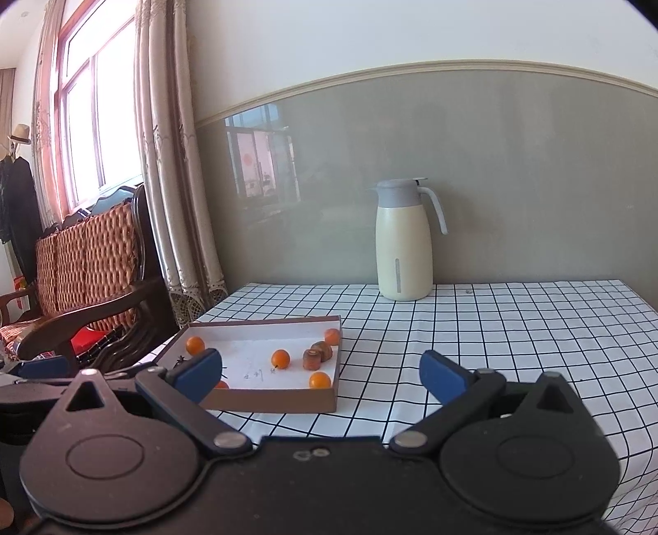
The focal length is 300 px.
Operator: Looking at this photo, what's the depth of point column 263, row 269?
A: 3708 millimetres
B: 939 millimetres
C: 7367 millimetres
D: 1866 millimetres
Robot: B
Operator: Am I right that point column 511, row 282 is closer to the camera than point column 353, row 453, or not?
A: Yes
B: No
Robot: B
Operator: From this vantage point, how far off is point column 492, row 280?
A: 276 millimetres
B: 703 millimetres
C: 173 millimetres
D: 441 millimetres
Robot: B
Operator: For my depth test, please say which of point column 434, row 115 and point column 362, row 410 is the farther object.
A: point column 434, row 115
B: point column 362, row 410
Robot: A
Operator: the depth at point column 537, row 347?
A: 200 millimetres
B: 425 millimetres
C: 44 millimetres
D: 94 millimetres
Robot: B
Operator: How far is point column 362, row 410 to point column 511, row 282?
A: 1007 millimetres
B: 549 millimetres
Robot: B
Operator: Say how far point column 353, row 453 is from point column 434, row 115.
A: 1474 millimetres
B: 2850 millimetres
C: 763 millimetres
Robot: C
